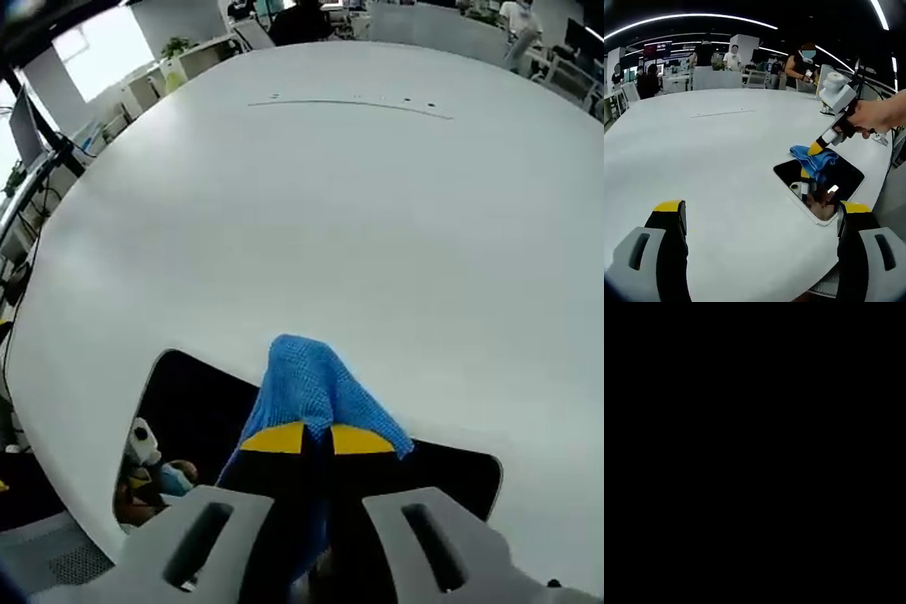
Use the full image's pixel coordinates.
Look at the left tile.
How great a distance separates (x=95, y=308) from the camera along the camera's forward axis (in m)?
0.205

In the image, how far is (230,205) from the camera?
22.0 cm

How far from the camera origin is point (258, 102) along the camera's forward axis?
0.320m

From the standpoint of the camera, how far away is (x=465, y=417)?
120 millimetres

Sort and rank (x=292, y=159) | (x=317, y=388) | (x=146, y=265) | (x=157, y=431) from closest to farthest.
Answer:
1. (x=317, y=388)
2. (x=157, y=431)
3. (x=146, y=265)
4. (x=292, y=159)

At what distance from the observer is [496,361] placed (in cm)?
12.9

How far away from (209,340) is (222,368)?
0.022 m

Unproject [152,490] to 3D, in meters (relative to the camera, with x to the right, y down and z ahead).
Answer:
(-0.102, 0.128, 0.126)

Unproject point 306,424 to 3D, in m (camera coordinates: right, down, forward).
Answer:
(0.002, 0.053, 0.105)

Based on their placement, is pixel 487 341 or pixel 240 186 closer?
pixel 487 341

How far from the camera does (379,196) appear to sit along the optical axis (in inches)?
7.67

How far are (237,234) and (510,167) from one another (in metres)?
0.290

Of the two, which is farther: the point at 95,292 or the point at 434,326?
the point at 95,292

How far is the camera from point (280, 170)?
22.9cm

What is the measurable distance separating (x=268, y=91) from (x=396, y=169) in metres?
0.301

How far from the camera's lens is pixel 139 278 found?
0.206 metres

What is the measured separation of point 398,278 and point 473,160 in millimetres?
177
